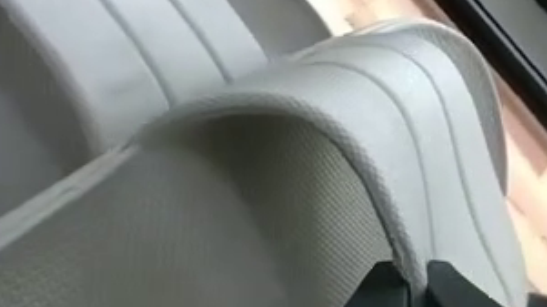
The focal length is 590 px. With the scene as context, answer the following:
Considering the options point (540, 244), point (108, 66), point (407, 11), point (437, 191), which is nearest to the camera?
point (437, 191)

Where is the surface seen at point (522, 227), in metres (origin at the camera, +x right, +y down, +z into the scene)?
(0.155, 0.046, 0.348)

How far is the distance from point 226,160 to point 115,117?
28 mm

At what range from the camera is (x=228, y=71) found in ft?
0.559

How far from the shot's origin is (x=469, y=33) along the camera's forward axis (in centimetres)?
42.6

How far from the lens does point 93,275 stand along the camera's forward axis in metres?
0.127

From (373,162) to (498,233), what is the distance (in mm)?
60

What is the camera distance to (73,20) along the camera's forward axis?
152 millimetres

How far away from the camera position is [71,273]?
125 mm

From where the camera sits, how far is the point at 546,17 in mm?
2712

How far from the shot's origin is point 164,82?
0.156 meters

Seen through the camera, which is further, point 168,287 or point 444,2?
point 444,2

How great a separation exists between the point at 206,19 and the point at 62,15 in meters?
0.041

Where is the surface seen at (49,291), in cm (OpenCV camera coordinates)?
(-4.3, 2.7, 12.2)

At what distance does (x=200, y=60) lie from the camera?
16.7cm

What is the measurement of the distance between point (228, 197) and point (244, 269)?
0.017 m

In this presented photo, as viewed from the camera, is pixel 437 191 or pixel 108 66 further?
pixel 108 66

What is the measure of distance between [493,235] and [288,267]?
0.163 feet

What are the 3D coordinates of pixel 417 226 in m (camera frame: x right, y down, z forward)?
(0.025, 0.013, 0.100)

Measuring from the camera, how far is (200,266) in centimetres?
13.6

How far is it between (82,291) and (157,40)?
0.068m

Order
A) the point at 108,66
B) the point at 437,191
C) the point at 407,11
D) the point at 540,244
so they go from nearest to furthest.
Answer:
the point at 437,191
the point at 108,66
the point at 540,244
the point at 407,11
